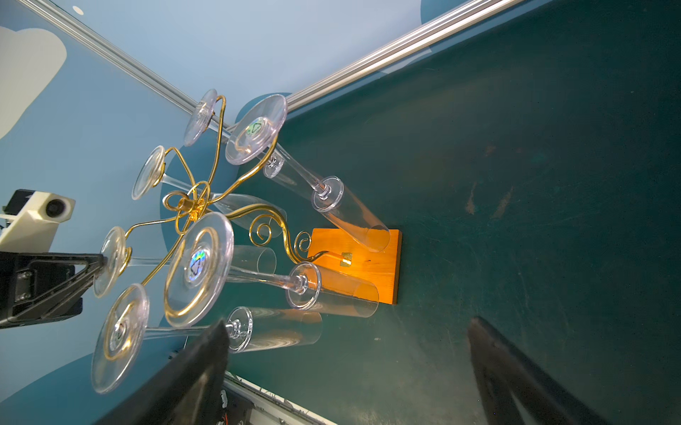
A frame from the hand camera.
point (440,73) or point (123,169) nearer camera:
Point (440,73).
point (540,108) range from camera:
39 centimetres.
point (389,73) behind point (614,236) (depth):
34 centimetres.
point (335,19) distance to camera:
55 centimetres.
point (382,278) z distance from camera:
42 centimetres.
